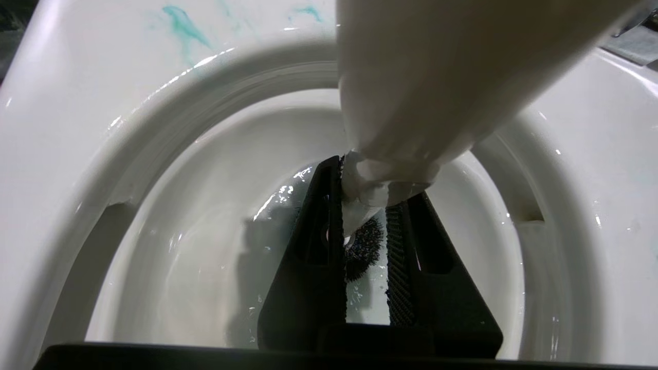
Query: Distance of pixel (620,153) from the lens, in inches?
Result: approx. 7.7 in
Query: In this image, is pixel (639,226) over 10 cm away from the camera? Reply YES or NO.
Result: YES
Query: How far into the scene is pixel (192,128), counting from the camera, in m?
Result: approx. 0.205 m
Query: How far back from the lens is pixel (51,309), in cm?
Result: approx. 16.1 cm
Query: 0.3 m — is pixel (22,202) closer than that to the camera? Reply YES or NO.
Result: YES
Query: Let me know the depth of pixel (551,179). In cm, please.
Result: approx. 19.7 cm
